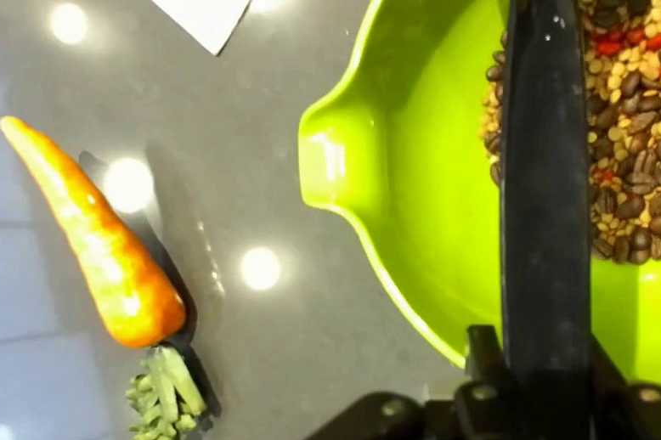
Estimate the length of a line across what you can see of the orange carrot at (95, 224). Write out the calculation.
Real size ≈ 12.0 cm
Edges: (52, 141), (158, 342)
Apparent size = √((158 - 52)² + (342 - 141)²) = 227 px
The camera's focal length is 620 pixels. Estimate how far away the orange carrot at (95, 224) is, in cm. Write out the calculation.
Depth = focal length × real size / apparent size = 620 × 12.0 / 227 = 32.8 cm
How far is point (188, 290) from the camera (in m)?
0.368
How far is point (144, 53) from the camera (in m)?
0.364
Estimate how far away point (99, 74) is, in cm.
37.8
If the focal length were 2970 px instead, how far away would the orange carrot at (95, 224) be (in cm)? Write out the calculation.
Depth = focal length × real size / apparent size = 2970 × 12.0 / 227 = 157.0 cm
